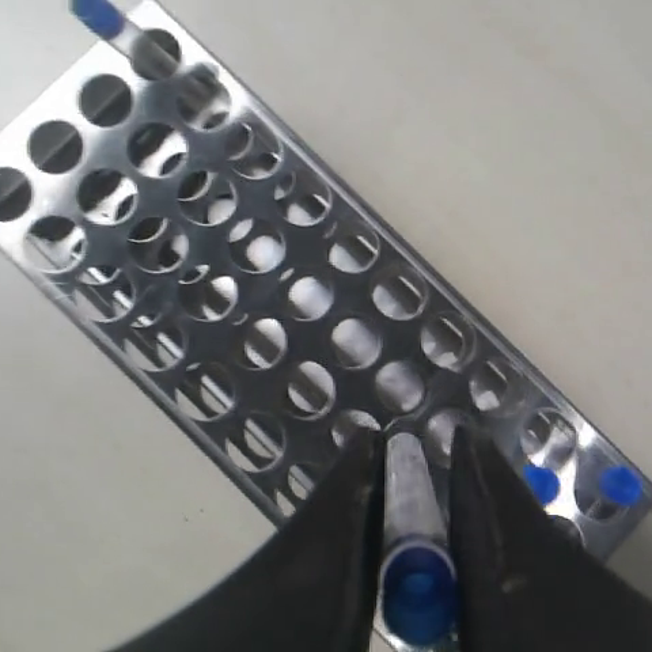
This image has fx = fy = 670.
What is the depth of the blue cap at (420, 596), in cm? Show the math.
True size ≈ 1.0 cm
Edge pixels: (383, 596), (455, 596)
Size in the image = 455 - 383 = 72 px
Depth = focal length × true size / size in the image = 670 × 1.0 / 72 = 9.3 cm
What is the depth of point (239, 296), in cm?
25.5
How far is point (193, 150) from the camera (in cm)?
25.8
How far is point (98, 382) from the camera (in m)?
0.33
